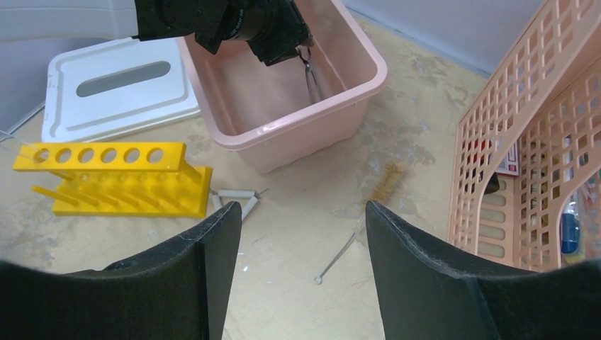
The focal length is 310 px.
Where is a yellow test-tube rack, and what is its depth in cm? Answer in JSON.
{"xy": [155, 183], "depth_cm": 45.2}
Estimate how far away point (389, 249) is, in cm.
10.6
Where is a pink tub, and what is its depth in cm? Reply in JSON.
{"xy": [244, 92], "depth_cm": 52.3}
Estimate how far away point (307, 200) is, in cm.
44.4
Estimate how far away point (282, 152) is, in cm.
40.7
